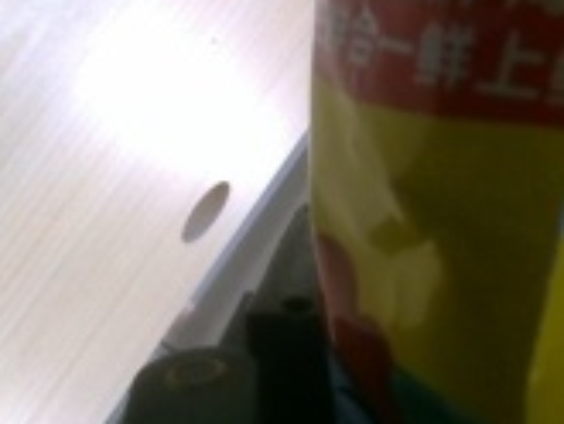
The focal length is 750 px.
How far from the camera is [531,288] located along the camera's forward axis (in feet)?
0.18

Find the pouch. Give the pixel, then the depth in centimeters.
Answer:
(562, 213), 5.4 centimeters

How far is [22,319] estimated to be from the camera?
1.347 ft

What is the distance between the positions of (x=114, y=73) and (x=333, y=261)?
0.29 meters

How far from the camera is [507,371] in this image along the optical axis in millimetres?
58

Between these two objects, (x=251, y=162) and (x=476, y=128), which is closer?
(x=476, y=128)

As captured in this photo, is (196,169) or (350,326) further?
(196,169)

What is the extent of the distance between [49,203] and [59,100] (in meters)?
0.06

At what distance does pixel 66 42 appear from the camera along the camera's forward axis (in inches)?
11.94

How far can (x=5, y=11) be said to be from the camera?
26.6 centimetres

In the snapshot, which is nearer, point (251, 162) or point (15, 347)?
point (15, 347)

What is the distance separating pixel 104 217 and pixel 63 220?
3.6cm

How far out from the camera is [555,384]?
5.7 centimetres

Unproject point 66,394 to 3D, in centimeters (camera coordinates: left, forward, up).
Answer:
(13.7, 52.4, -11.9)

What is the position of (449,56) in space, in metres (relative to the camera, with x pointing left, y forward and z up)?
(-0.013, 0.055, 0.012)

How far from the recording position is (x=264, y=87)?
0.49 metres

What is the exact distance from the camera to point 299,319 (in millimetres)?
83

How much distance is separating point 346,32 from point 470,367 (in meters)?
0.03
